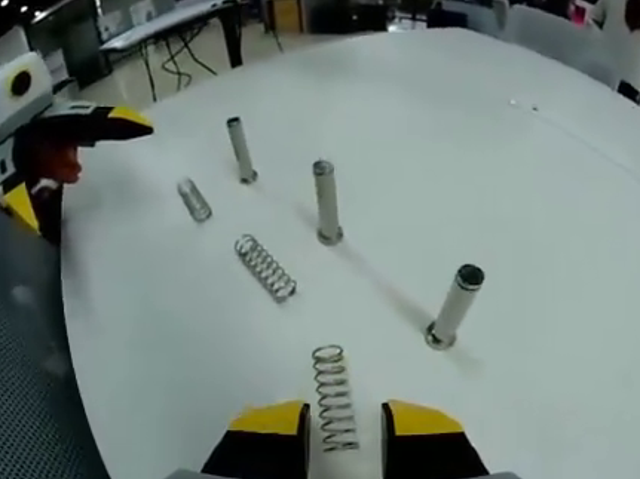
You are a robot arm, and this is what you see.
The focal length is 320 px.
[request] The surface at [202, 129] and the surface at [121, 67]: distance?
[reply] 5290 millimeters
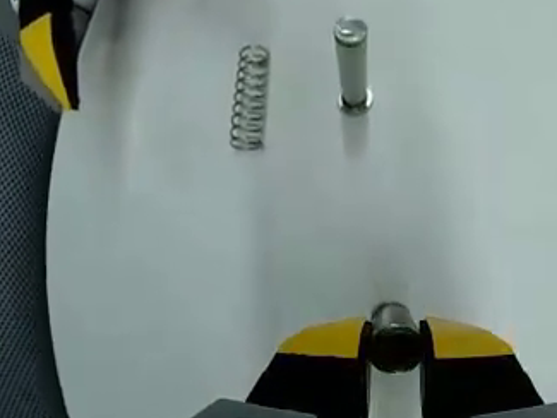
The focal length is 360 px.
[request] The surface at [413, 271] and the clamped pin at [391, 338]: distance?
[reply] 44 millimeters
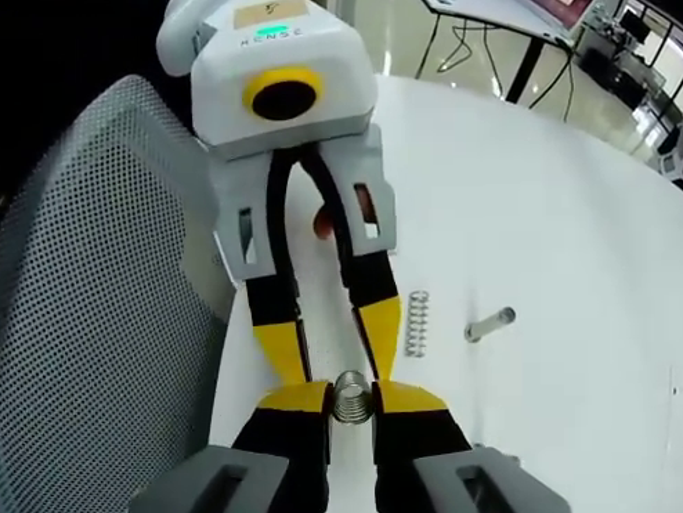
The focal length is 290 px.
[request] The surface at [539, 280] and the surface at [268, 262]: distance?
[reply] 262 millimeters
